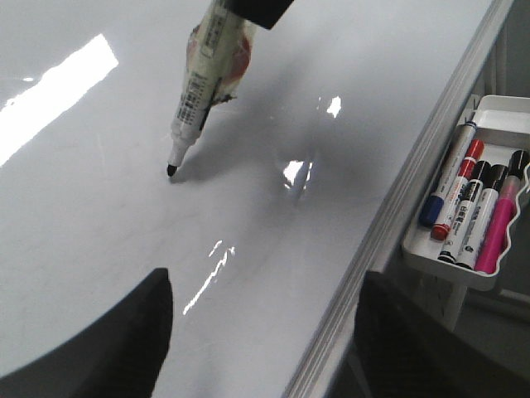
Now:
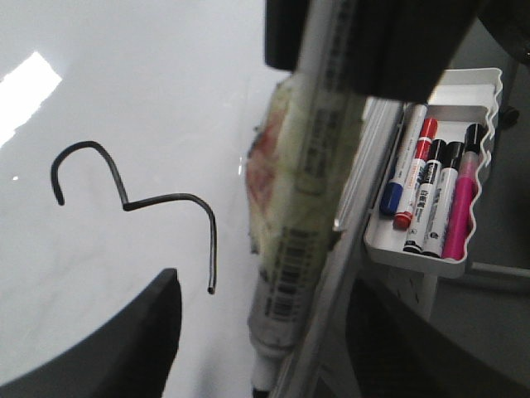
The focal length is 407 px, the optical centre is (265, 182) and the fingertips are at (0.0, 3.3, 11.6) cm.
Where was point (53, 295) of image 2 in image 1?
[161, 240]
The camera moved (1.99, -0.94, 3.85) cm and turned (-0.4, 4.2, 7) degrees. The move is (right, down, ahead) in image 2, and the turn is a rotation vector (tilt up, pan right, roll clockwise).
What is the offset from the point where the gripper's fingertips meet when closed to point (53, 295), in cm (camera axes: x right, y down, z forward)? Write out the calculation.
In image 1: (161, 240)
Lens distortion: small
Without the rotation = (161, 240) rotated by (0.4, -4.2, -7) degrees = (137, 253)
Parallax in x = 137 - 53 = 84 px
Pixels from centre = 137 - 265 = -128 px
Depth = (focal length · move right - pixels from centre · move ahead) / parallax = (407 · 1.99 - (-128) · 3.85) / 84 = (809.93 - (-492.8)) / 84 = 1302.73 / 84 = 15.5 cm
Right of the camera = (x - centre x) · depth / focal length = (53 - 265) · 15.5 / 407 = -8.1 cm
Down from the camera = (y - centre y) · depth / focal length = (295 - 182) · 15.5 / 407 = 4.3 cm
Offset = (right, down, depth) - fingertips = (-8.1, 4.3, 15.5) - (0.0, 3.3, 11.6) = (-8.1, 1.0, 3.9) cm
If I closed now, would that point be between the fingertips? no
